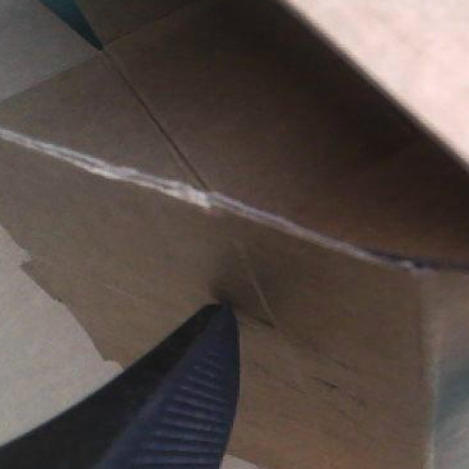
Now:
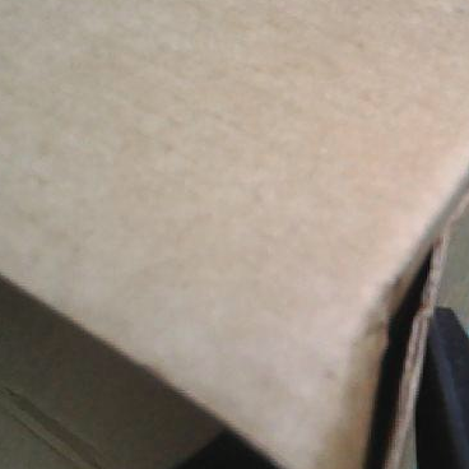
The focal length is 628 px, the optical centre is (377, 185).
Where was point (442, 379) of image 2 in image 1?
on the gripper
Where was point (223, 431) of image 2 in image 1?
on the gripper
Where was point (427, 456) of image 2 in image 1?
on the gripper
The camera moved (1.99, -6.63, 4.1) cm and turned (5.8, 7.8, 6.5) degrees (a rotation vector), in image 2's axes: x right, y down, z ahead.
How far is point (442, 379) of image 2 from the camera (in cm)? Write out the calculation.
In image 1: it moves with the camera, so can't triangulate
Depth by eye ≈ 9.1 cm
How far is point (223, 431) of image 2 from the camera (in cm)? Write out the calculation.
In image 1: it moves with the camera, so can't triangulate
Depth by eye ≈ 7.8 cm
